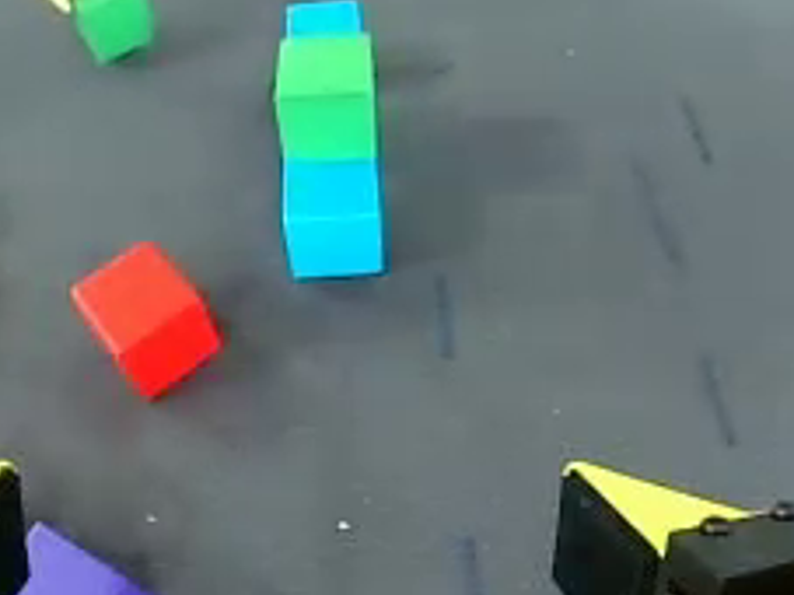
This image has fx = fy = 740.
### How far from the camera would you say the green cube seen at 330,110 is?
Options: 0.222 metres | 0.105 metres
0.222 metres

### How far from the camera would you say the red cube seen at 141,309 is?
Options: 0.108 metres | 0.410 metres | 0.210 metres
0.210 metres

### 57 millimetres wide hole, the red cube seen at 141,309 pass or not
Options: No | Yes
Yes

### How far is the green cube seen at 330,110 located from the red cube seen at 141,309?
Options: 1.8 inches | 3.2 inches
3.2 inches

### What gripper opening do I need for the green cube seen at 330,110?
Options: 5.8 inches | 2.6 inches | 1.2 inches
1.2 inches

